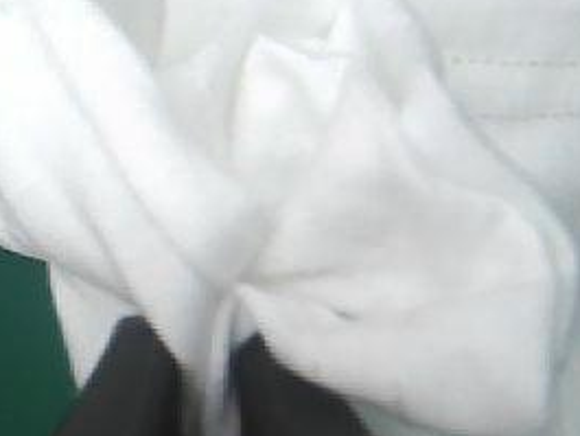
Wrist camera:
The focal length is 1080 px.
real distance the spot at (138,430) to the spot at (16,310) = 28.9 cm
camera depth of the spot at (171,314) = 10.9 cm
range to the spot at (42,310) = 36.3 cm
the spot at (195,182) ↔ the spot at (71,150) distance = 1.6 cm
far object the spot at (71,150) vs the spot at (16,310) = the spot at (16,310)
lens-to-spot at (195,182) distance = 10.9 cm
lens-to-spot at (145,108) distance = 11.2 cm
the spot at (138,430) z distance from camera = 9.3 cm
